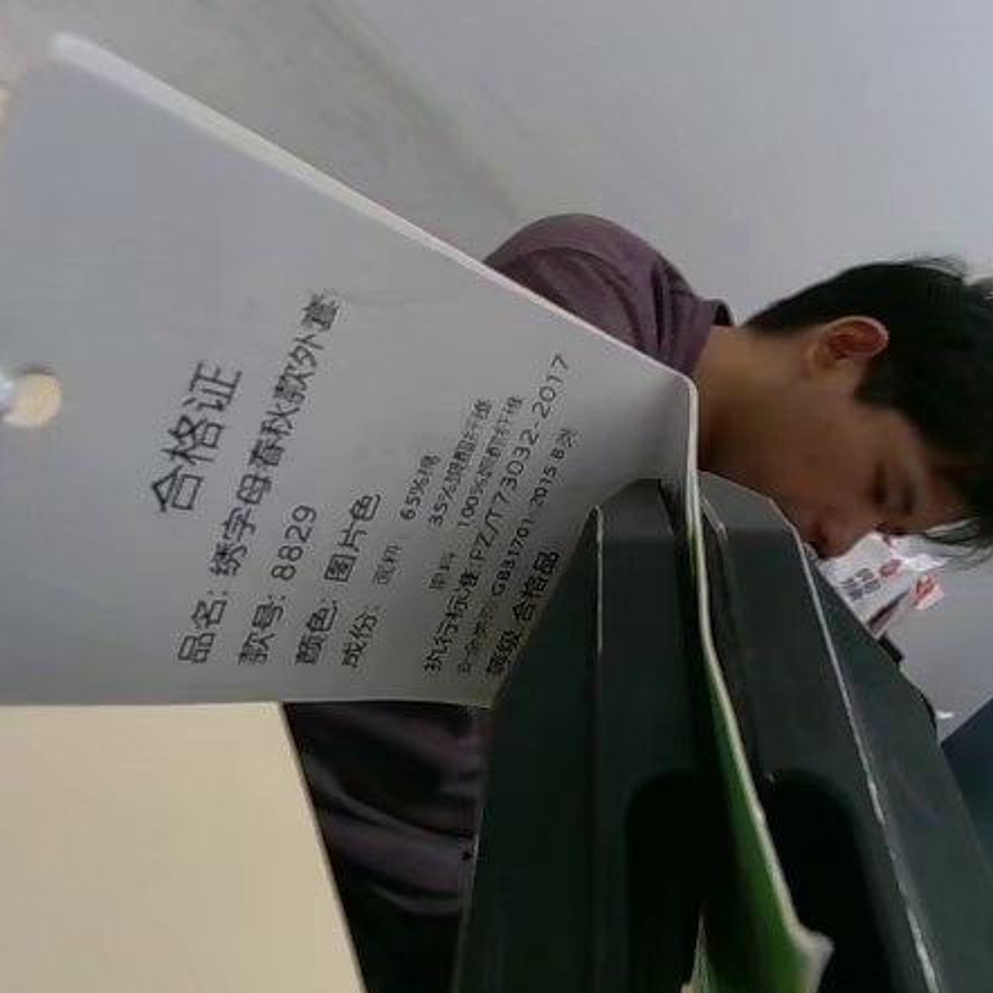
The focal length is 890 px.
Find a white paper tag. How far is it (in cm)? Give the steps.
Pixel: (324, 461)
Edges: (118, 701), (390, 215)
Apparent size = √((390 - 118)² + (701 - 215)²) = 557 px
Real size ≈ 4.6 cm
Distance = focal length · real size / apparent size = 890 · 4.6 / 557 = 7.4 cm
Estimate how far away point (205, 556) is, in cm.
7.3
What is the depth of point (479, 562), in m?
0.09
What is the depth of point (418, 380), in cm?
7.9
